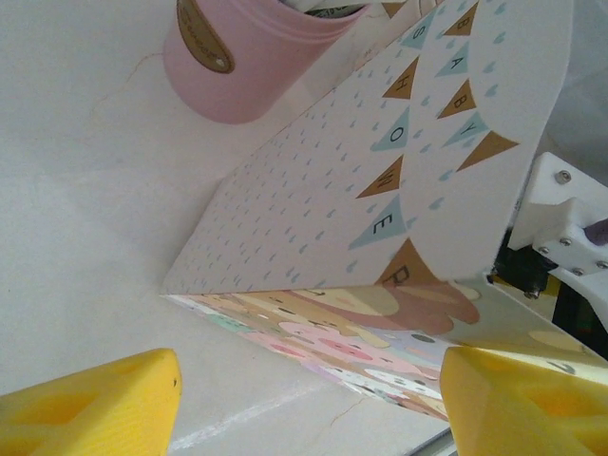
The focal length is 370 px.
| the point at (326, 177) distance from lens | 5.4 in |
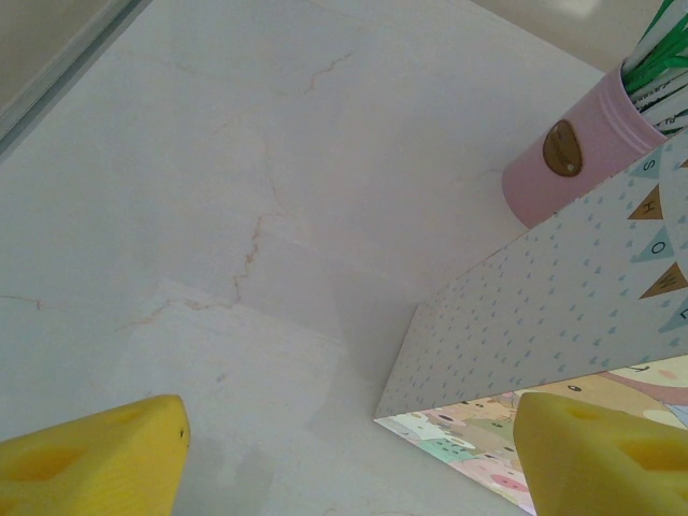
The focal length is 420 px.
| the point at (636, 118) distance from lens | 12.9 in |
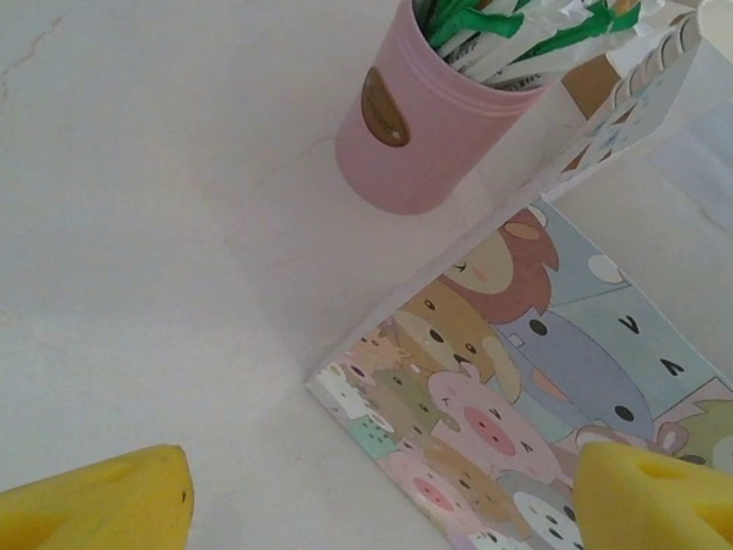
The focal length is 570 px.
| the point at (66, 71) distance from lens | 15.8 in |
